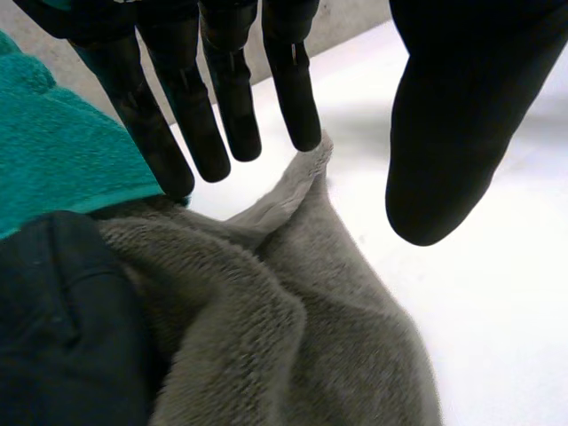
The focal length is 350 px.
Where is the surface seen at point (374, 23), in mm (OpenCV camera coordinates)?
(198, -428, 768)

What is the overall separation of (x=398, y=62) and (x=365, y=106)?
161 mm

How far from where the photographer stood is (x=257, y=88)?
655 millimetres

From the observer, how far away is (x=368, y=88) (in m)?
0.56

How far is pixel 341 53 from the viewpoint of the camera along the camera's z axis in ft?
2.30

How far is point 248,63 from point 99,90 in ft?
0.89

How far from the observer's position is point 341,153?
44.1 centimetres

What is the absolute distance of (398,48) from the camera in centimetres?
65.5

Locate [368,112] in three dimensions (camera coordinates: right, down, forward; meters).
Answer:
(0.122, -0.151, 0.504)

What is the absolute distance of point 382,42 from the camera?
694 millimetres

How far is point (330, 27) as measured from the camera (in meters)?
0.72

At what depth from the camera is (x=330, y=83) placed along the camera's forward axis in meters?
0.61

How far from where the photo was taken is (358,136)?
46.1cm

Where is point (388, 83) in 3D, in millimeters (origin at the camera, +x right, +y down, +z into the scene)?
(166, -213, 558)
